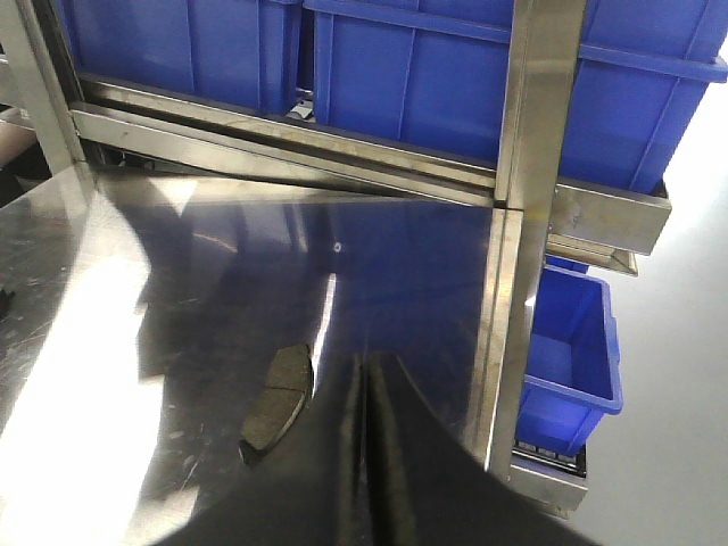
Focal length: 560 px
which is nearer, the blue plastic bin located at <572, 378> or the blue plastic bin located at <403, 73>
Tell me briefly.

The blue plastic bin located at <403, 73> is in front.

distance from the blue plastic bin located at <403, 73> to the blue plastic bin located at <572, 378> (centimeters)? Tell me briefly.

Close to 81.2 centimetres.

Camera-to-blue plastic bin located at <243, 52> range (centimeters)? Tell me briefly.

That's 74.1 centimetres.

